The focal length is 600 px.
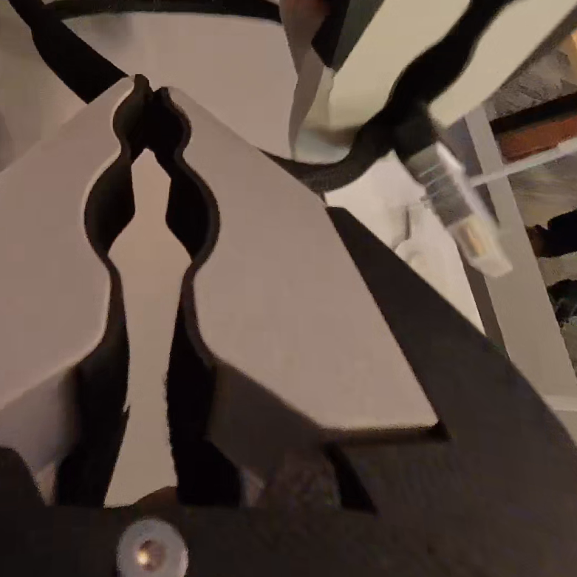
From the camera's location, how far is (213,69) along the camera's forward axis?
0.35 m

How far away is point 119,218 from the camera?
10.3 centimetres

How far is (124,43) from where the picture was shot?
292 millimetres

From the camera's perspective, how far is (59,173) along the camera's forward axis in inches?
3.64

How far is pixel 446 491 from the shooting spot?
0.07m

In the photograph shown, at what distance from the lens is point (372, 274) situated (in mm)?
89
